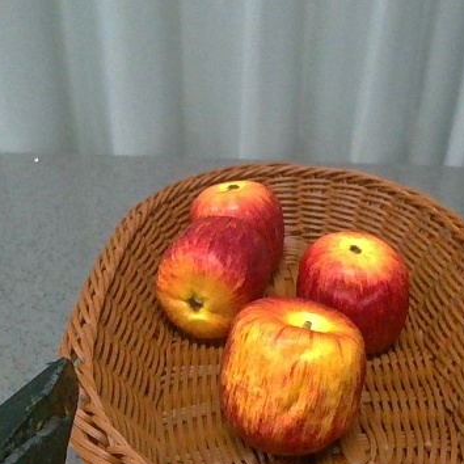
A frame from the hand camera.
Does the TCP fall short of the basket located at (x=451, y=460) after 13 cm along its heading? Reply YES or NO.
NO
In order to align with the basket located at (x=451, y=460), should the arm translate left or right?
right
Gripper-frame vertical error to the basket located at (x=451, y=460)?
down by 14.0 cm
